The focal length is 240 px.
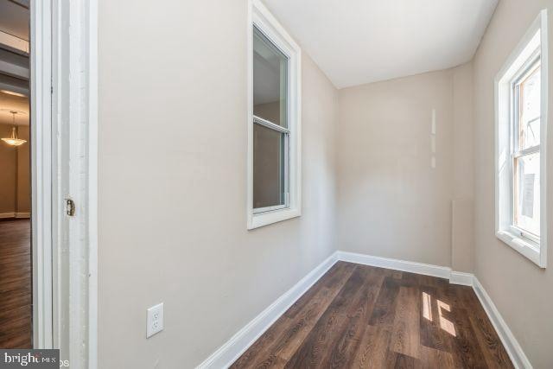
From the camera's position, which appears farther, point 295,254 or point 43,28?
point 295,254

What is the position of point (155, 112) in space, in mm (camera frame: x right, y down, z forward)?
(-559, -332, 1133)

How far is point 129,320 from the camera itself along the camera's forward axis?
1056 mm

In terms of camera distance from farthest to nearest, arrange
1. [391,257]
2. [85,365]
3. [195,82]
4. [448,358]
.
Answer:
[391,257] → [448,358] → [195,82] → [85,365]

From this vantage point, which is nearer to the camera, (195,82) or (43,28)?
(43,28)

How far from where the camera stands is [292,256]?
2.37 meters

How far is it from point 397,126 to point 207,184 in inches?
110

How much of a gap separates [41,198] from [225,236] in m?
0.89

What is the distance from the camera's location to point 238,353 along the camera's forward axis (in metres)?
1.65

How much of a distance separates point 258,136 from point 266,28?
89cm

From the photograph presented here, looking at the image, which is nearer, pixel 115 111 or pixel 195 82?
pixel 115 111

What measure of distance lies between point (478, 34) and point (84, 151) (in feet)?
10.5

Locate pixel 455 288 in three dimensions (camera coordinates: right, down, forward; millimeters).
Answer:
(1960, 1133, 2672)

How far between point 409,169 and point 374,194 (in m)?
0.54

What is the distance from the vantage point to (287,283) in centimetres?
229

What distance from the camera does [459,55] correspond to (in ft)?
8.66

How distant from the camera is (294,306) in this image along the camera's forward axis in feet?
7.60

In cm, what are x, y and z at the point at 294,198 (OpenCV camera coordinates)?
(18, 14, 246)

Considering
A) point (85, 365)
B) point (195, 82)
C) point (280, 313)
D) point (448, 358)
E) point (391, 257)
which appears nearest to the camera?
point (85, 365)

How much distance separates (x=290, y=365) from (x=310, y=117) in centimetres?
229

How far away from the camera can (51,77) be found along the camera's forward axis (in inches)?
36.8

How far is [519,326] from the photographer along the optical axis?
5.05 feet

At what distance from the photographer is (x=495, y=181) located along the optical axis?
2.02 metres
